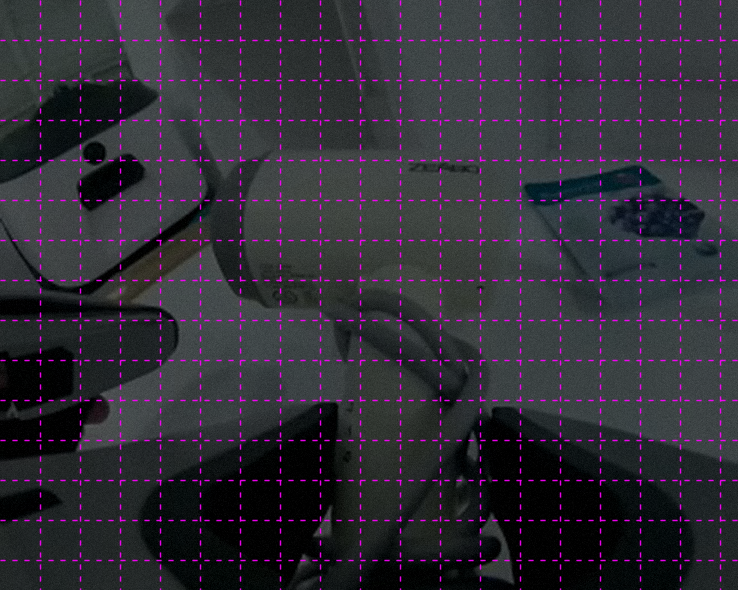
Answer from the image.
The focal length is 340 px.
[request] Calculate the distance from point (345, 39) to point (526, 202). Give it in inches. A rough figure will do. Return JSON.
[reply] {"answer_in": 13}
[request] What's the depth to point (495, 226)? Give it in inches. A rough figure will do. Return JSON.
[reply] {"answer_in": 4}
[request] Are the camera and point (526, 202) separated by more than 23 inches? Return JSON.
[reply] {"answer": false}
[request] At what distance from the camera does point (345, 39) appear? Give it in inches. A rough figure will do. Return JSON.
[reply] {"answer_in": 15}
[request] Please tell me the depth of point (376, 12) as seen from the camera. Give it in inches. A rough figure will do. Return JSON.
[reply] {"answer_in": 5}
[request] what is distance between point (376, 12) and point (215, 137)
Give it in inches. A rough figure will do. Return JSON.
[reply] {"answer_in": 10}
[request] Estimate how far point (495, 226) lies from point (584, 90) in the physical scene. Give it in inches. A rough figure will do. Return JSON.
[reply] {"answer_in": 11}
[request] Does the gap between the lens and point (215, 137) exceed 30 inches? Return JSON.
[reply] {"answer": false}
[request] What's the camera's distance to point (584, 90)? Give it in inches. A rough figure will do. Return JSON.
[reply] {"answer_in": 10}
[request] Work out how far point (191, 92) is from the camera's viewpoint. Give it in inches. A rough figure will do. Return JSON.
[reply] {"answer_in": 12}
